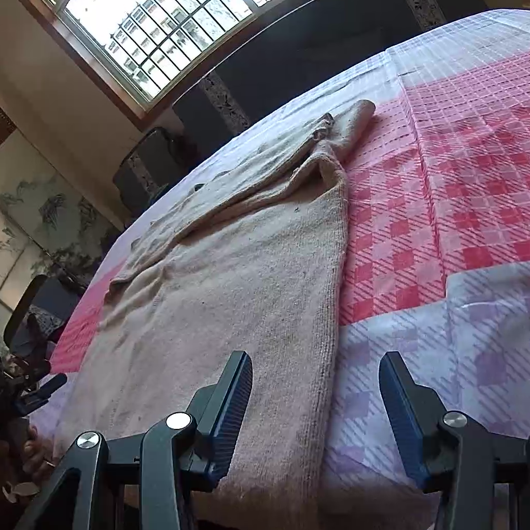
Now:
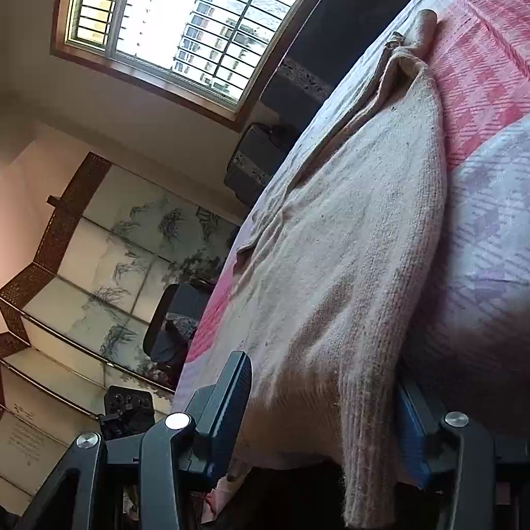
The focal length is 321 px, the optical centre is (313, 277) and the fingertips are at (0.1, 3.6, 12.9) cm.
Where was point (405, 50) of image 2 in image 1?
[330, 148]
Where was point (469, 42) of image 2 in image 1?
[397, 168]
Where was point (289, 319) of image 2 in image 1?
[161, 404]
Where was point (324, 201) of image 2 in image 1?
[207, 282]
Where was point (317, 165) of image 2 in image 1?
[207, 229]
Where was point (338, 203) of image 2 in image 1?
[221, 296]
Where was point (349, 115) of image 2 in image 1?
[252, 190]
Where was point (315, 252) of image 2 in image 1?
[191, 341]
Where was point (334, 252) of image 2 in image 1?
[211, 354]
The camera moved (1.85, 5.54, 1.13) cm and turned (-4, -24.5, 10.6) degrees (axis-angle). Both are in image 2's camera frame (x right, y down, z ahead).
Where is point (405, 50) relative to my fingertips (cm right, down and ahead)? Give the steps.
In image 1: (330, 148)
Lens distortion: too large to triangulate
Estimated depth ≈ 21.3 cm
Right of the camera ≈ 7.8 cm
Down from the camera ≈ -19.2 cm
Offset = (right, down, depth) - fingertips = (7.8, -19.2, 21.3) - (0.1, 3.6, 12.9) = (7.7, -22.8, 8.4) cm
Between the fingers? no
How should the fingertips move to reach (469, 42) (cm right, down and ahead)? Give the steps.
In image 1: (397, 168)
Lens distortion: too large to triangulate
Estimated depth ≈ 16.4 cm
Right of the camera ≈ 11.3 cm
Down from the camera ≈ -17.0 cm
Offset = (right, down, depth) - fingertips = (11.3, -17.0, 16.4) - (0.1, 3.6, 12.9) = (11.2, -20.6, 3.5) cm
Between the fingers? no
